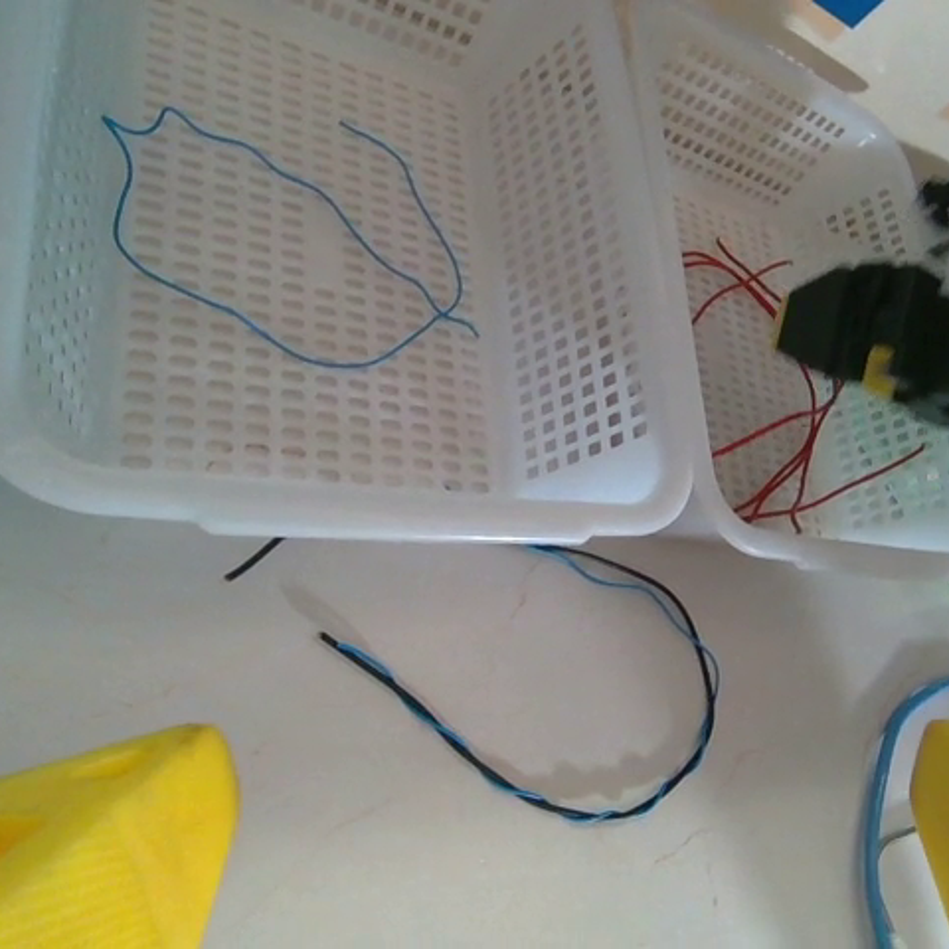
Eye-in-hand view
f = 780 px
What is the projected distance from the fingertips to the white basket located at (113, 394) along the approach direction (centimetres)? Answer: 22.8
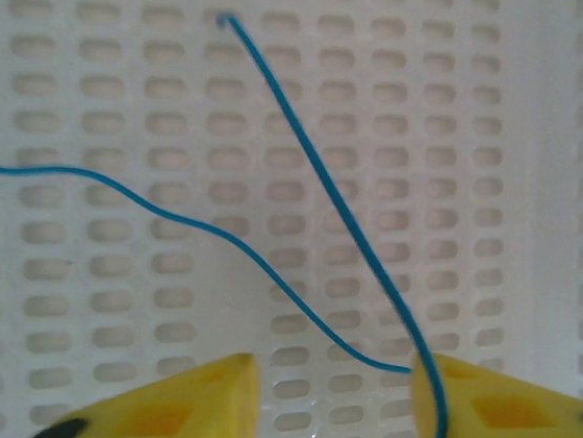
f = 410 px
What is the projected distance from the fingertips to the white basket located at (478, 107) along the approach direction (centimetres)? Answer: 5.6
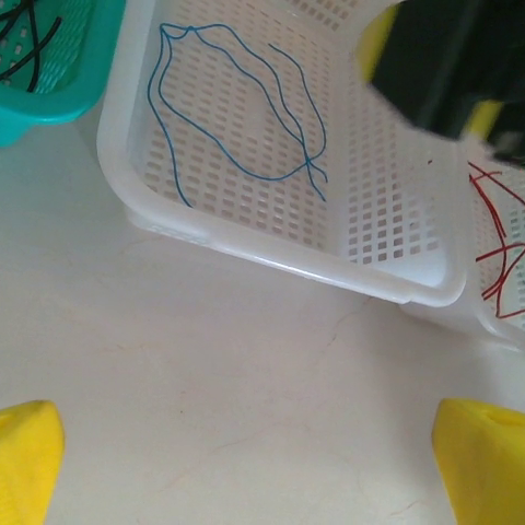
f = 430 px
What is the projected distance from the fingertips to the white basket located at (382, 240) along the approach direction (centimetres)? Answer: 26.4
